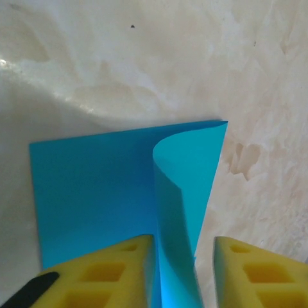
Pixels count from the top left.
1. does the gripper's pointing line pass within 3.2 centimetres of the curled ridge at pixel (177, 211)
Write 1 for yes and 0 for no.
1
